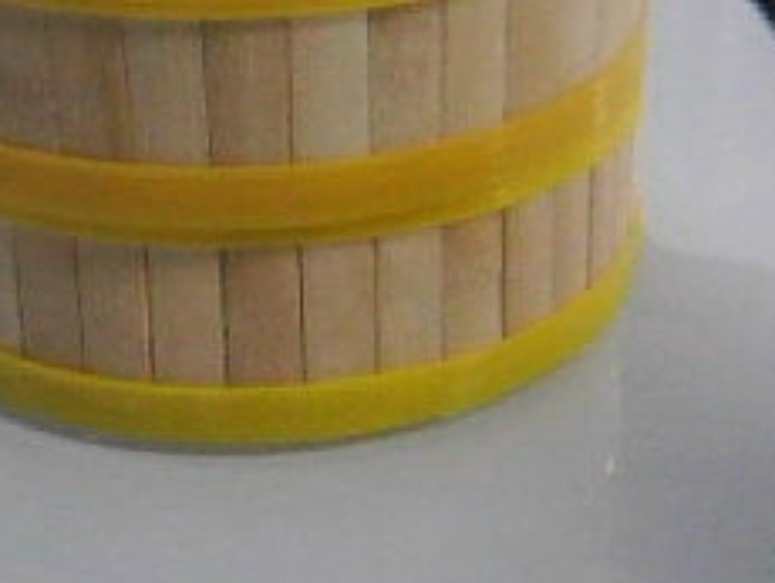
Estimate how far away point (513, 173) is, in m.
0.40
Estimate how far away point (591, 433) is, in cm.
41.3
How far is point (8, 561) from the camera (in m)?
0.37
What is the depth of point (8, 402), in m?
0.41
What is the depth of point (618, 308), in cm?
46.4
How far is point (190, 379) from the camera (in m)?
0.39
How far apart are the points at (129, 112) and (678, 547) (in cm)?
15.6
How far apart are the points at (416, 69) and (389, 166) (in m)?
0.02
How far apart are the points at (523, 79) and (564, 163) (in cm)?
3.4
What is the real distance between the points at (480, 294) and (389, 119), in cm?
5.9
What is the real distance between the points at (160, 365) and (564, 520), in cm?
10.1
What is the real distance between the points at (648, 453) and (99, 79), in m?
0.16
